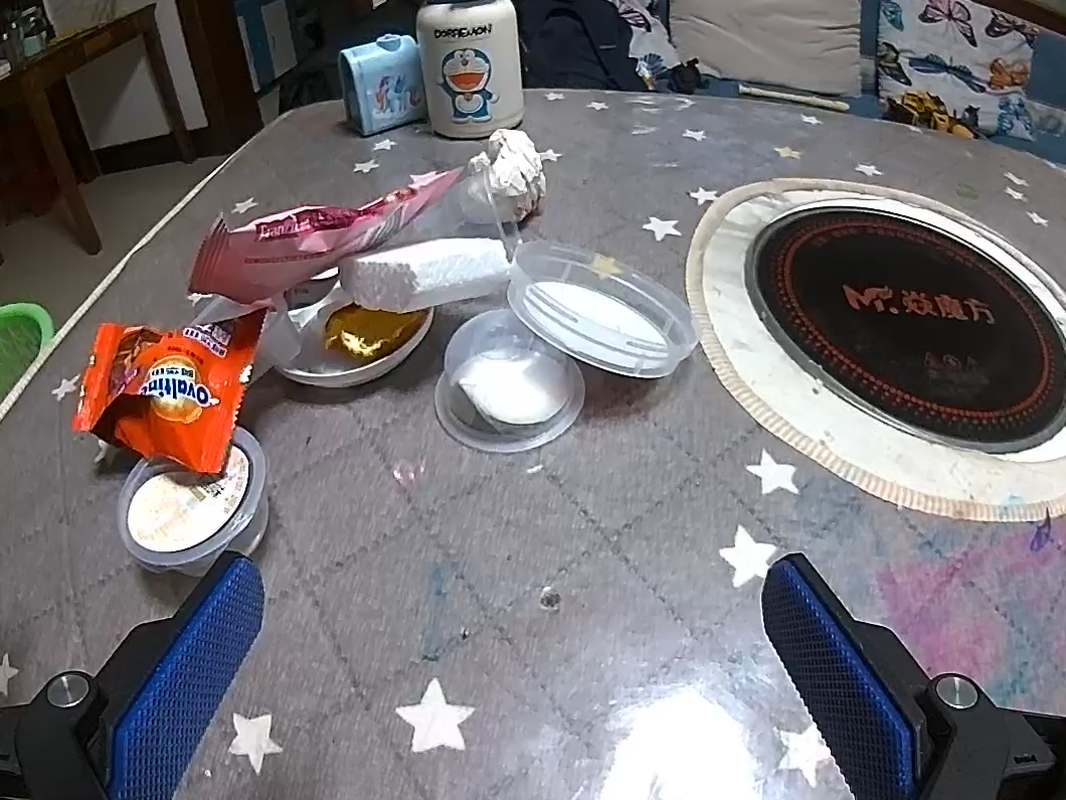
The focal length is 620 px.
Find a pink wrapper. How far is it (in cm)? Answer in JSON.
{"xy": [317, 226], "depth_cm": 24.3}
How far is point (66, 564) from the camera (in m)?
0.230
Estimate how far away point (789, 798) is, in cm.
15.2
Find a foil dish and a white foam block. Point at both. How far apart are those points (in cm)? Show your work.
Foil dish: pixel (357, 342), depth: about 28.4 cm
White foam block: pixel (427, 272), depth: about 24.9 cm
Difference in the image plane: about 4.6 cm
Depth difference = 28.4 - 24.9 = 3.5 cm
Straight-line distance = sqrt(difference in the image plane^2 + depth difference^2) = sqrt(4.6^2 + 3.5^2) = 5.8 cm
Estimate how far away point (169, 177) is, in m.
2.282
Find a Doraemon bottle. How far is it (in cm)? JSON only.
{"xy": [470, 50], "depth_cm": 45.4}
